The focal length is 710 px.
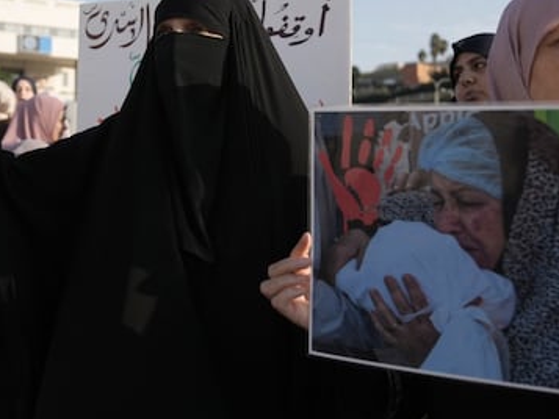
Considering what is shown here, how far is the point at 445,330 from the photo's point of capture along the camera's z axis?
1.00m

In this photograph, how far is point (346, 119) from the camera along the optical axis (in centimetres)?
107

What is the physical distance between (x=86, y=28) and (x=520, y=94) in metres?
2.82

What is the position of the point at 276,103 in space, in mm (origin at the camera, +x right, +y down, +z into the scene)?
(-7, -259, 1731)

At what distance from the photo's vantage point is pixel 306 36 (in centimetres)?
298

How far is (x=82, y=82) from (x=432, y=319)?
295 centimetres

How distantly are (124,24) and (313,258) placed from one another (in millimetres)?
2657

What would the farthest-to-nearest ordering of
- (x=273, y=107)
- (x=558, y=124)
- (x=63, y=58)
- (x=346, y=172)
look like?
(x=63, y=58)
(x=273, y=107)
(x=346, y=172)
(x=558, y=124)

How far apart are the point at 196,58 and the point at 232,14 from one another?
0.17m

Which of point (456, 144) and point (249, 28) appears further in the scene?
point (249, 28)

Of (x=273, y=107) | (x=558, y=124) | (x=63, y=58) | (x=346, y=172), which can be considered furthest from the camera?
(x=63, y=58)

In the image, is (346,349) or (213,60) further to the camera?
(213,60)

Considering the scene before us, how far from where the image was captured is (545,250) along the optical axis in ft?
3.03

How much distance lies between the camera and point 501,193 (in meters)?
0.95

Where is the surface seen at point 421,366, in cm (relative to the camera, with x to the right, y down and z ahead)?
(20, 23, 103)

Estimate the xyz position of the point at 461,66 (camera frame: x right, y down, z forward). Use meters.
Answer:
(0.77, -0.61, 3.02)

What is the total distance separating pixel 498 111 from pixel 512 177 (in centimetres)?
9

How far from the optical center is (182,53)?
1.71 meters

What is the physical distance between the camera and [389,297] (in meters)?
1.06

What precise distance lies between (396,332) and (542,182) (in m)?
0.30

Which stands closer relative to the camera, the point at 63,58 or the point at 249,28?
the point at 249,28

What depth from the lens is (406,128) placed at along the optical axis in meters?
1.02

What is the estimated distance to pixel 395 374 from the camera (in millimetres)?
1273
